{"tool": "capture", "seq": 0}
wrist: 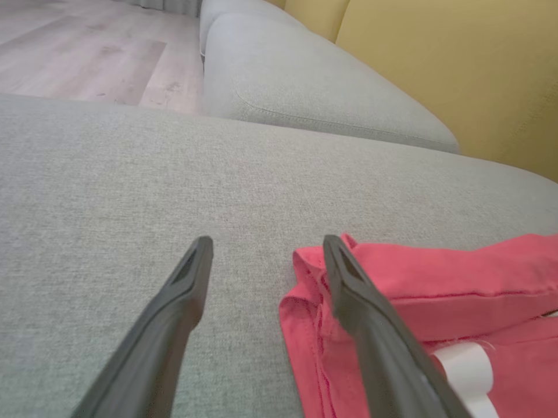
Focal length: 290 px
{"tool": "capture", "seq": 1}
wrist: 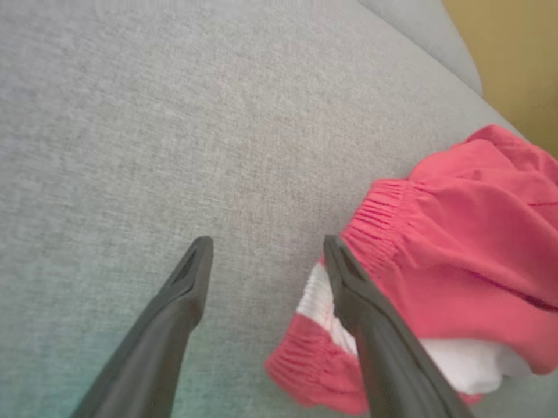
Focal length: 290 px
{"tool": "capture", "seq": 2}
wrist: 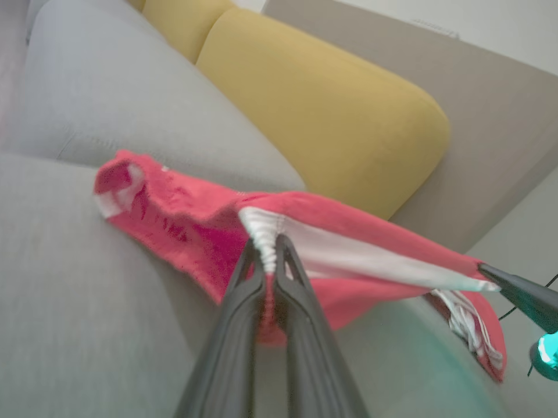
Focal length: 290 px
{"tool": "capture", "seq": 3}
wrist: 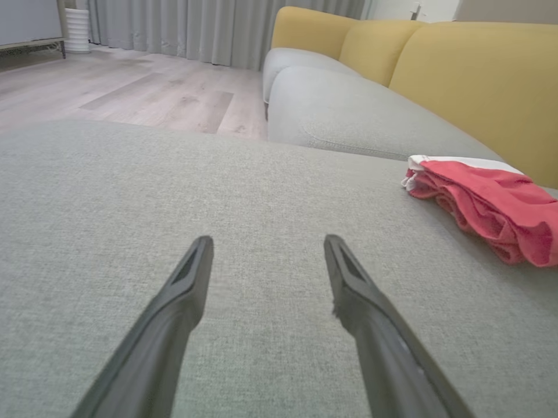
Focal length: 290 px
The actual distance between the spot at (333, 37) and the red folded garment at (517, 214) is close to 2806 mm.
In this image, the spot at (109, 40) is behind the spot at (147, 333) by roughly 3180 mm.
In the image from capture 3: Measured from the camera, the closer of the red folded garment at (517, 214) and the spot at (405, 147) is the red folded garment at (517, 214).
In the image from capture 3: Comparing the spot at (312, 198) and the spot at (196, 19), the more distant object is the spot at (196, 19).
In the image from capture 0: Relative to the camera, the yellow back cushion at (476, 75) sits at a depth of 718 mm.
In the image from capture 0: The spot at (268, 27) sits 1045 mm from the camera.
